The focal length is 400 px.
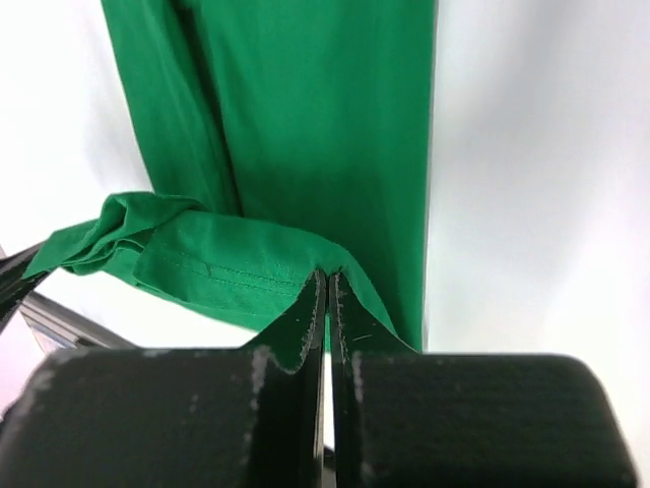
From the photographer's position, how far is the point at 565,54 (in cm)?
14.2

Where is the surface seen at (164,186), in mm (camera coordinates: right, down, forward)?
(-114, -41, 273)

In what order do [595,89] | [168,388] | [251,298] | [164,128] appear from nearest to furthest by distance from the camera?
1. [168,388]
2. [595,89]
3. [251,298]
4. [164,128]

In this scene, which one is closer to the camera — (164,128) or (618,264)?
(618,264)

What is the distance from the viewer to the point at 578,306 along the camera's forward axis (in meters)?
0.181

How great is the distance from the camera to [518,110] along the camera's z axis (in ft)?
0.519

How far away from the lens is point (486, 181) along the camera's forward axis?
6.99 inches

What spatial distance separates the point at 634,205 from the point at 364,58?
12.5cm

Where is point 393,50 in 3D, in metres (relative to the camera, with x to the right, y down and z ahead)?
(0.027, -0.084, 0.168)

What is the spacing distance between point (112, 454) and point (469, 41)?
175 millimetres

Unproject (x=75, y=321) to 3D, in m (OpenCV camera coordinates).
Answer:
(-0.347, 0.103, 0.536)

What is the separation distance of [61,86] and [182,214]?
21.3 cm

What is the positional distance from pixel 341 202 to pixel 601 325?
0.136 meters

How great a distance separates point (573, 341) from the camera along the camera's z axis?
19.0 centimetres

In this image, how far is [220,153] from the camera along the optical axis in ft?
0.793

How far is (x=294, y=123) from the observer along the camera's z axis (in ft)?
0.689

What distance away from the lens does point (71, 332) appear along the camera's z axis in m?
0.559

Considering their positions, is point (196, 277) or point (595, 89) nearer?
point (595, 89)

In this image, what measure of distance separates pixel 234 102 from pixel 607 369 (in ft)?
0.770

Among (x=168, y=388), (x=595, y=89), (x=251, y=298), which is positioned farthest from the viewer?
(x=251, y=298)

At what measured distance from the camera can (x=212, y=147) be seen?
240mm

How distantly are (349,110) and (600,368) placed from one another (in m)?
0.173

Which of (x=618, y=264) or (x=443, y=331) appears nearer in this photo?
(x=618, y=264)
